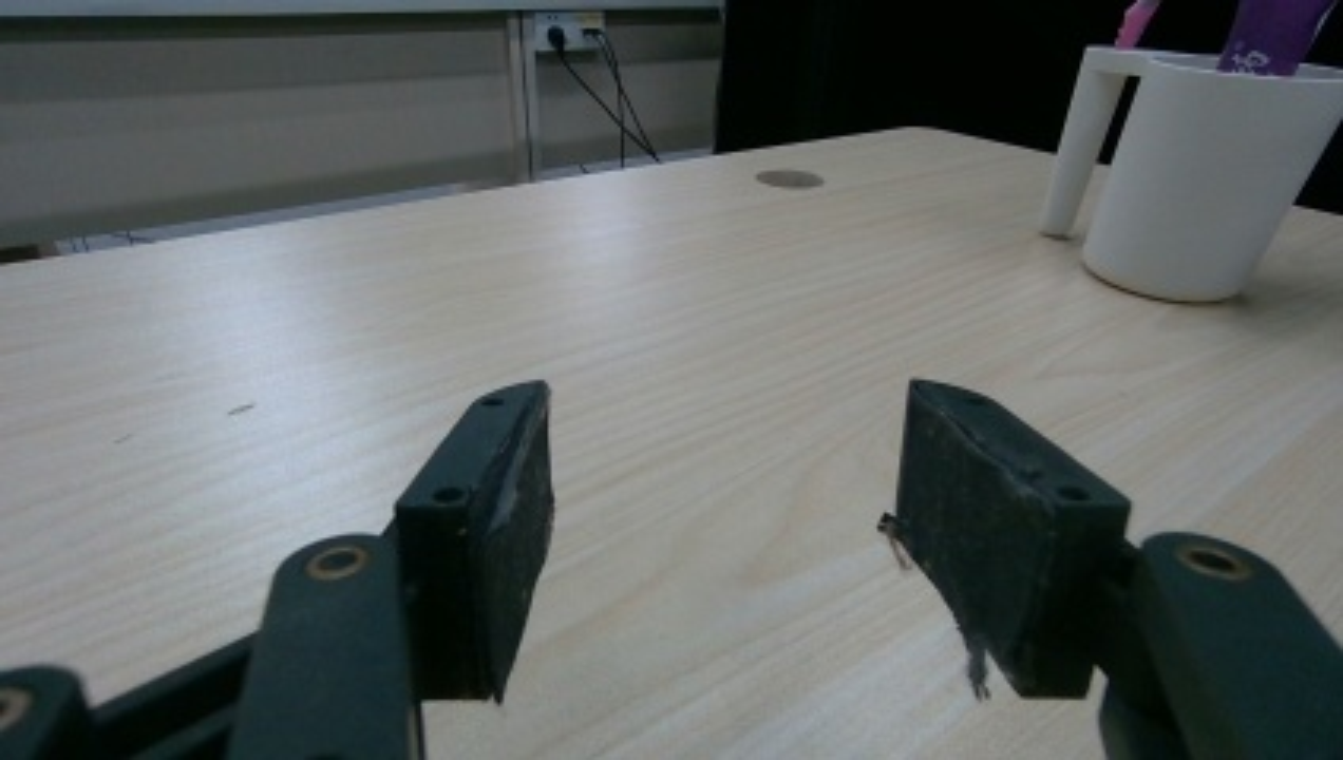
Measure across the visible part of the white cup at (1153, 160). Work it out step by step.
Actual span ≈ 10.9 cm
Opposite edges: (1061, 137), (1294, 196)
Span in the image = √((1294 − 1061)² + (196 − 137)²) = 240 px
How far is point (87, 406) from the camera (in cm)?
22.4
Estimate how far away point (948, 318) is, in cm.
30.2
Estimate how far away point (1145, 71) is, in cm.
30.3
